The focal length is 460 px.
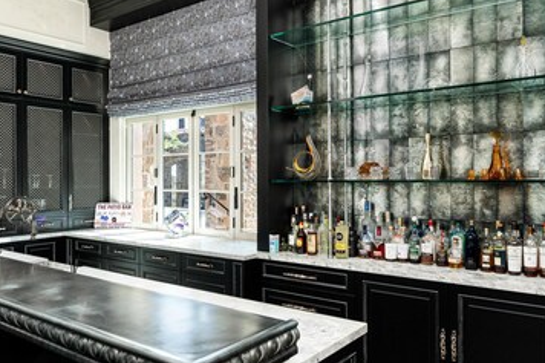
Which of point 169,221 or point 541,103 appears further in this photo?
point 169,221

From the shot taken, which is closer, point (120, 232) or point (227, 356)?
point (227, 356)

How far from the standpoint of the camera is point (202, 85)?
14.3 feet

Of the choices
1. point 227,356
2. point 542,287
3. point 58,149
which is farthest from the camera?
point 58,149

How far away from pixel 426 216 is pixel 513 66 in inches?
44.5

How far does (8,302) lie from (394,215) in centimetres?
267

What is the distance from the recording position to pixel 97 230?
505 centimetres

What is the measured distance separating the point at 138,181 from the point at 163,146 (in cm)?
61

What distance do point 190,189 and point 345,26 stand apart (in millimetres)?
2336

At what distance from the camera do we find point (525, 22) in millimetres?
2892

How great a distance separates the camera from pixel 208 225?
473 centimetres

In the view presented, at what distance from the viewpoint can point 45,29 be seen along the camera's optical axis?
15.4 ft

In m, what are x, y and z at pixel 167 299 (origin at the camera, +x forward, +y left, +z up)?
(1.40, 0.32, -0.36)

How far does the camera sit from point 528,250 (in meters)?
2.70

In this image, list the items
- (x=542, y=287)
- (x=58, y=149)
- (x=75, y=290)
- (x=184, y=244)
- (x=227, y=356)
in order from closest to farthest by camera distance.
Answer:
1. (x=227, y=356)
2. (x=75, y=290)
3. (x=542, y=287)
4. (x=184, y=244)
5. (x=58, y=149)

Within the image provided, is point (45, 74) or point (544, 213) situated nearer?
point (544, 213)

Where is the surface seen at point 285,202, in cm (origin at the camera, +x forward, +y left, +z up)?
(375, -10, -17)

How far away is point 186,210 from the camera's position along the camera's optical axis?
488 cm

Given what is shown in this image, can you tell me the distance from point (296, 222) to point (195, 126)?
1.77 m

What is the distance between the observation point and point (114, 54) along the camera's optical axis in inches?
209

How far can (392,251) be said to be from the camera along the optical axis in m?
3.19

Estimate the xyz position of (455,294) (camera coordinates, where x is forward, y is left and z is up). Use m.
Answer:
(2.69, -1.07, -0.66)

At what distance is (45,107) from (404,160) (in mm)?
3696
